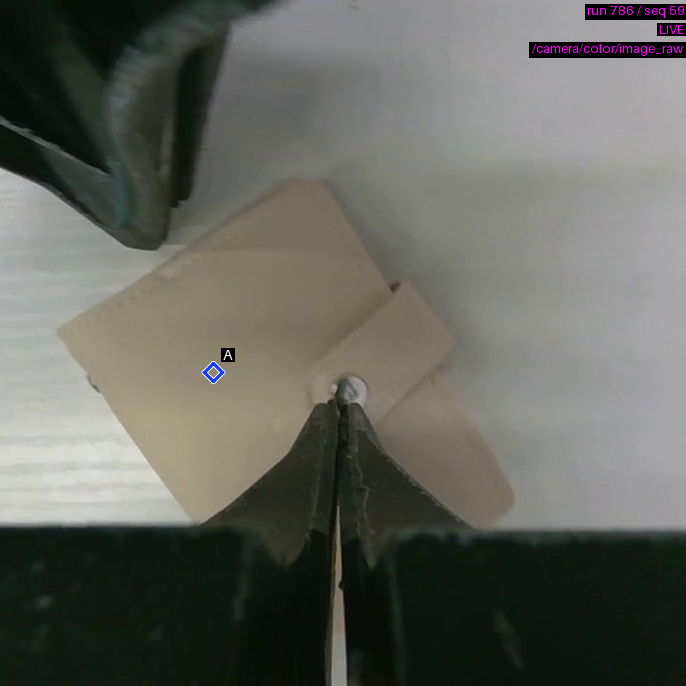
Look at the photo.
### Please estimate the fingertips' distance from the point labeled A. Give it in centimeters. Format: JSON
{"result_cm": 3.5}

